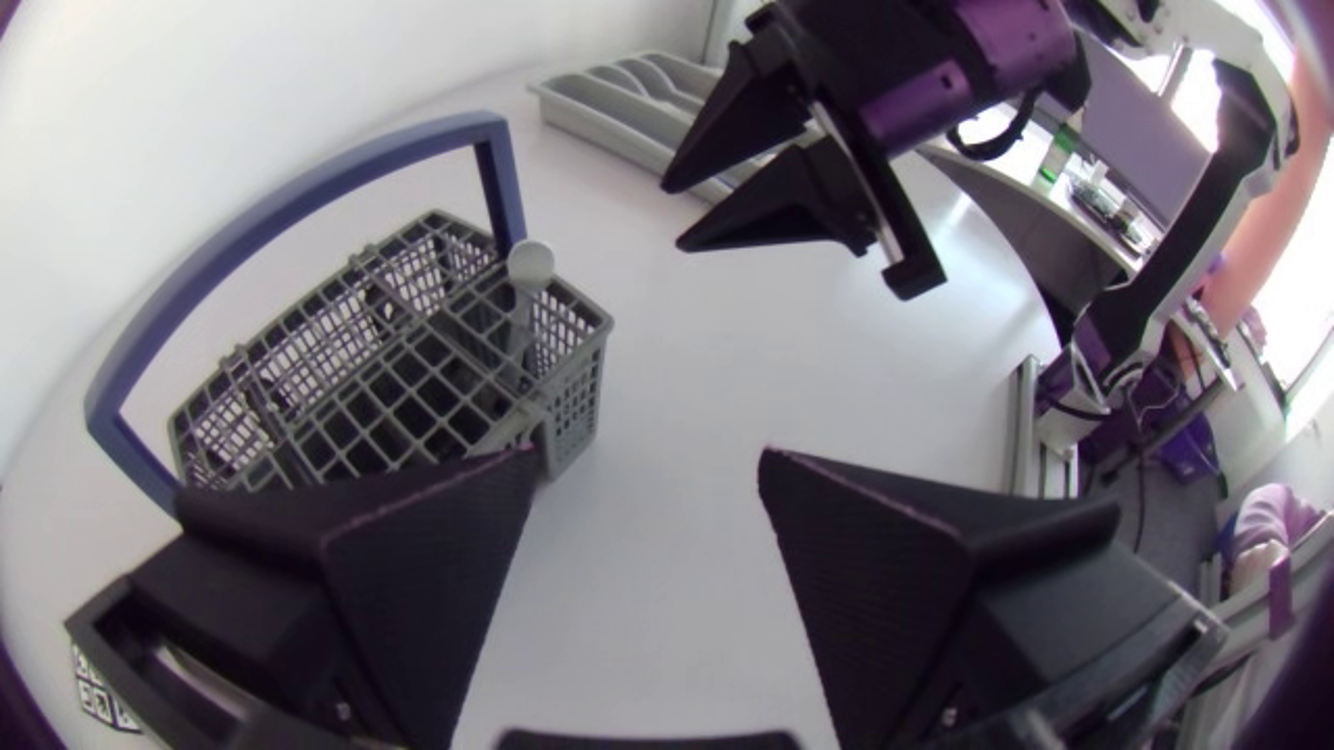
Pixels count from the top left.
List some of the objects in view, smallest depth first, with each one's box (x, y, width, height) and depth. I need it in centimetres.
- gray dishwasher cutlery basket: [85, 113, 528, 397], 20.8 cm
- gray utensil: [507, 240, 47, 127], 22.7 cm

